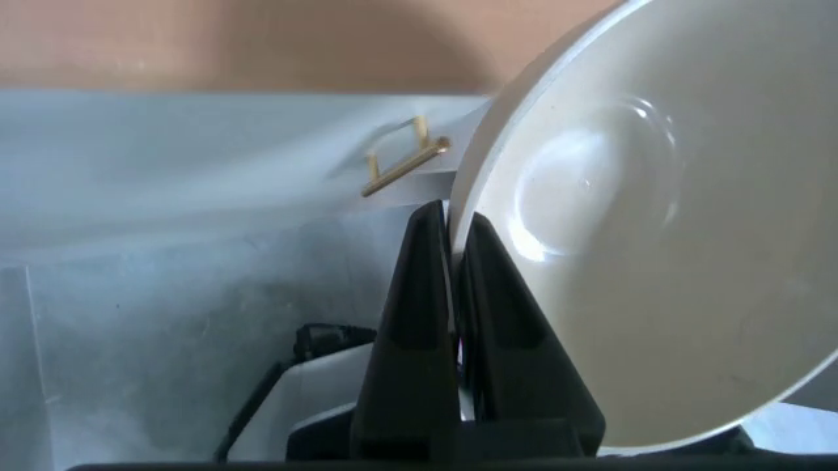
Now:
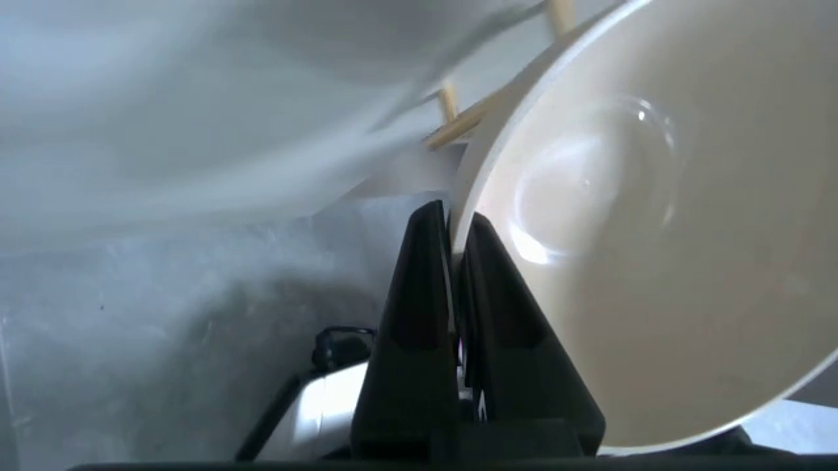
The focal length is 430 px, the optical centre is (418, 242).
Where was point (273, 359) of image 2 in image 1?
[262, 351]
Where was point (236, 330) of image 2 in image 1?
[231, 326]
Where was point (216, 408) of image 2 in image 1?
[213, 393]
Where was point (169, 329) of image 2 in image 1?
[173, 324]
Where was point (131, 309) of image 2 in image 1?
[141, 307]
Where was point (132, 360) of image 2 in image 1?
[142, 350]
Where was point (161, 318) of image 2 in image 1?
[167, 315]
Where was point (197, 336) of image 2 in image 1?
[197, 331]
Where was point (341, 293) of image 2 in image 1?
[324, 295]
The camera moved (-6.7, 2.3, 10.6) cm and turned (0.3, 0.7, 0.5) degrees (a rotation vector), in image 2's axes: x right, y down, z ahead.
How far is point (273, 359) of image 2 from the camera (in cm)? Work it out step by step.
In image 1: (262, 351)
Lens distortion: small
With the camera's turn undone = (262, 351) rotated by (-0.3, -0.7, -0.5) degrees = (257, 355)
Disparity in x = 257 - 273 = -16 px
Pixels from centre = 257 - 418 = -161 px
Depth = (focal length * move right - pixels from centre * move ahead) / disparity = (430 * (-6.7) - (-161) * 10.6) / (-16) = (-2881 - (-1706.6)) / (-16) = -1174.4 / (-16) = 73.4 cm
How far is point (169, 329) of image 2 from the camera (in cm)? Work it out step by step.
In image 1: (173, 324)
Lens distortion: small
With the camera's turn undone = (173, 324) rotated by (-0.3, -0.7, -0.5) degrees = (166, 329)
Disparity in x = 166 - 169 = -3 px, too small to triangulate
Depth by eye ≈ 65.3 cm
